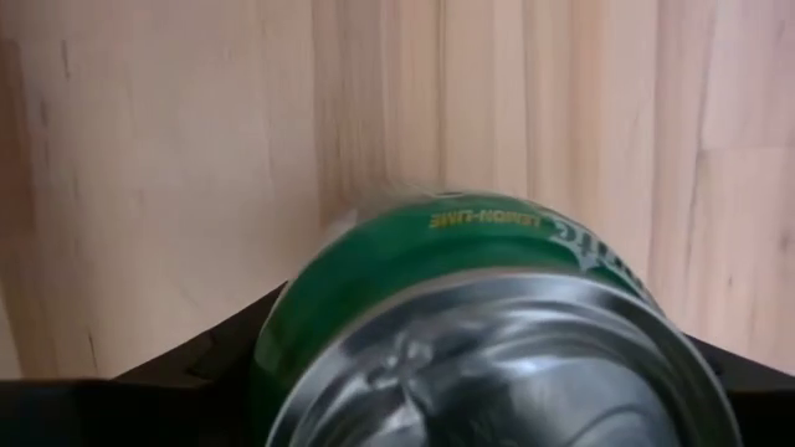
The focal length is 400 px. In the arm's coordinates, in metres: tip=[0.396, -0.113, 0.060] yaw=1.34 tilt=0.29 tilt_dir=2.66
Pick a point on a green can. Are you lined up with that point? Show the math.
Green can: at (478, 324)
Where the gripper would land: (433, 293)
Error right in the picture ≈ -0.003 m
Error up in the picture ≈ 0.010 m (measured parallel to the ground, though from here the point appears below the landing spot)
Picture right, in the arm's axes = (cos(yaw), sin(yaw)) = (cos(1.34), sin(1.34)) = (0.229, 0.973)
Picture up, in the arm's axes = (-sin(yaw), cos(yaw)) = (-0.973, 0.229)
Move = error right × picture right + error up × picture up = -0.003 × (0.229, 0.973) + 0.010 × (-0.973, 0.229) = (-0.010, -0.001) m
Target = tip + move = (0.396, -0.113) + (-0.010, -0.001) = (0.386, -0.114) m
Length of the move = √((-0.010)² + (-0.001)²) = 0.010 m
Lined up (within 0.02 m)? 0.010 < 0.02, so yes
